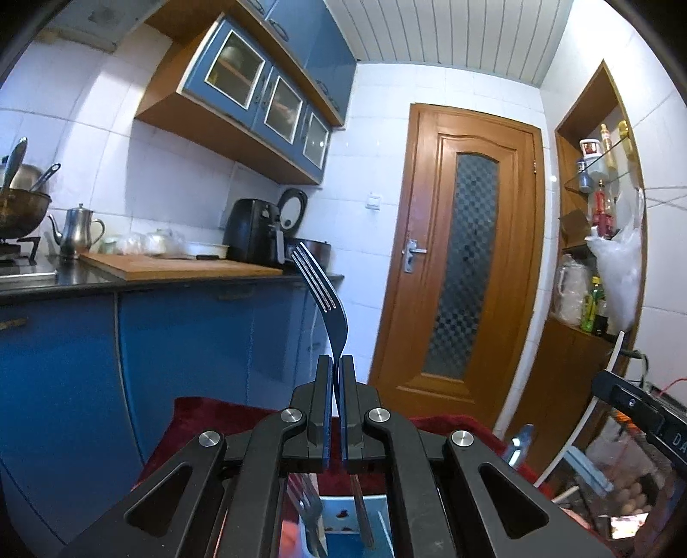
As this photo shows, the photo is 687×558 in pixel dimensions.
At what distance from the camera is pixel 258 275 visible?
0.792 metres

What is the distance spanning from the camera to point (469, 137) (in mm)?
1214

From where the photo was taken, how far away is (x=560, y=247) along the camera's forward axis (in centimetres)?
100.3

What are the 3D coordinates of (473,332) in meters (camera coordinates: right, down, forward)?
(0.745, 0.211, 1.314)

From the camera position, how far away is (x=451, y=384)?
135.8 centimetres

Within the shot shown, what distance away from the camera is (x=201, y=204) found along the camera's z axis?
1.065 m

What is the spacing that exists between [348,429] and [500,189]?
157.1 cm

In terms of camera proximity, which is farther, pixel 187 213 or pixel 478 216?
pixel 478 216

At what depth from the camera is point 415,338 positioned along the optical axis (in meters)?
1.406

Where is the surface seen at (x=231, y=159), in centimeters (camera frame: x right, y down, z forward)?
(-54.6, -68.7, 115.7)

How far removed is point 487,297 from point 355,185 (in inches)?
38.82

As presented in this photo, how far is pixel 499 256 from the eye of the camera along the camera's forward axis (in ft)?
4.059

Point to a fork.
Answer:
(319,292)

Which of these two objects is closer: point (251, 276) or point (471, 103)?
point (251, 276)

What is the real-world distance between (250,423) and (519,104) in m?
2.086

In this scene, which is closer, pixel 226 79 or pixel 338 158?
pixel 226 79

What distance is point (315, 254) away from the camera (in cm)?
134.4

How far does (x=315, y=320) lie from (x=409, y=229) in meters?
0.697
